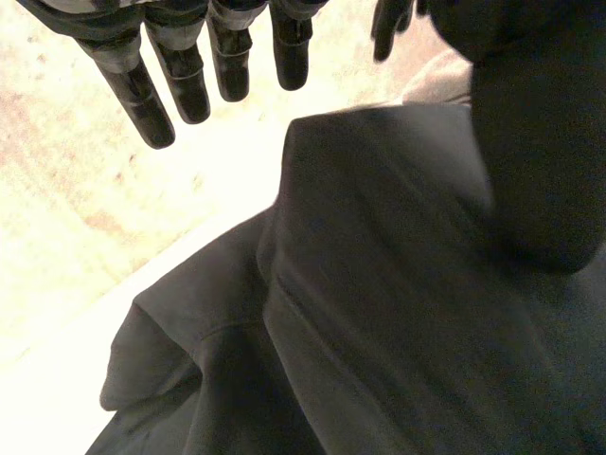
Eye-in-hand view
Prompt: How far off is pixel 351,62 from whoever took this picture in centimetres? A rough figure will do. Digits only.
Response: 97

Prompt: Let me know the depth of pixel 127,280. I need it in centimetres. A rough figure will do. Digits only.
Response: 64

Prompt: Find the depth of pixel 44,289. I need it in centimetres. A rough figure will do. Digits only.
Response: 57

